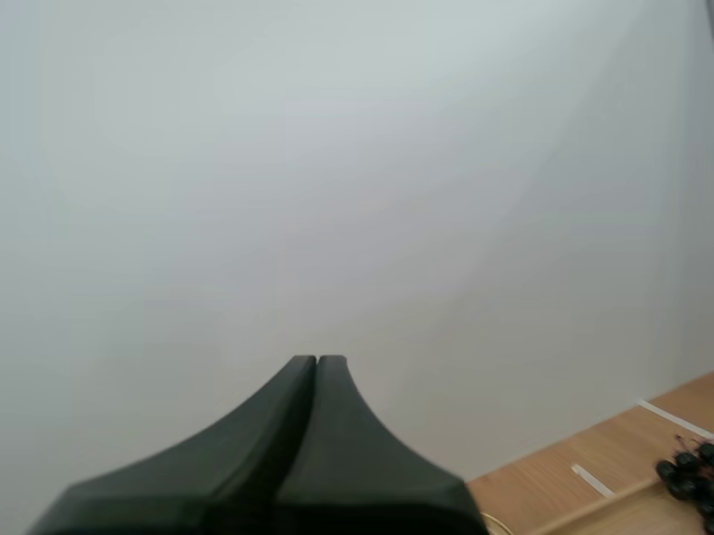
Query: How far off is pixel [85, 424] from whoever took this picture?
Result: About 51 centimetres.
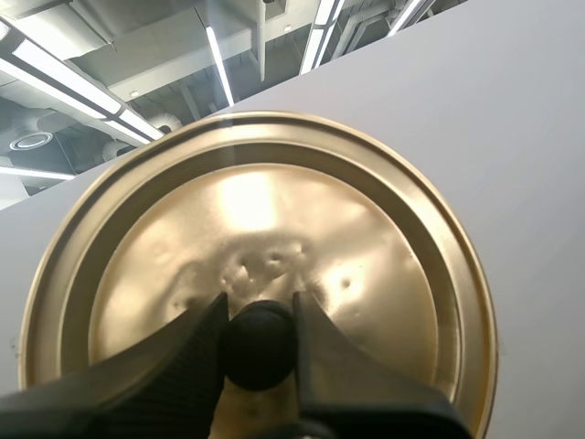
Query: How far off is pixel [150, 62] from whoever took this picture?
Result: About 212 centimetres.
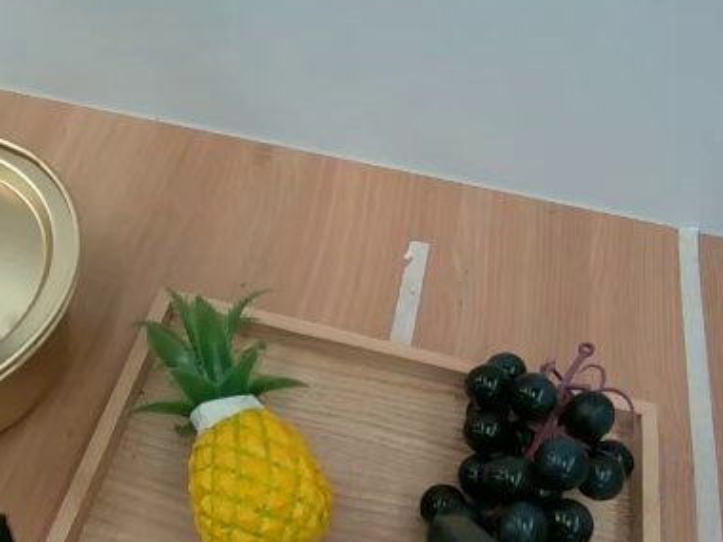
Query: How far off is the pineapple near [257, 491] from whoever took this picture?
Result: About 27 centimetres.
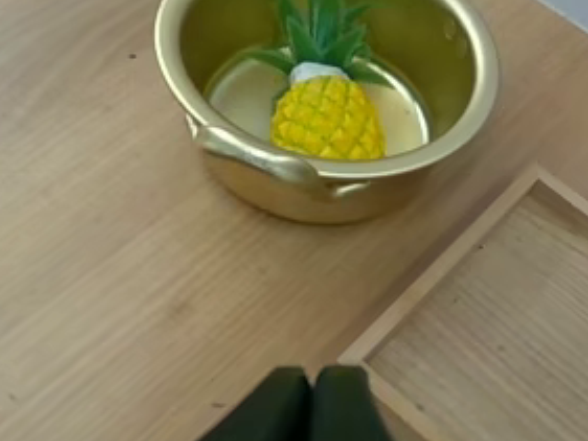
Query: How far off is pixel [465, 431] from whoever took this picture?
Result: About 35 centimetres.
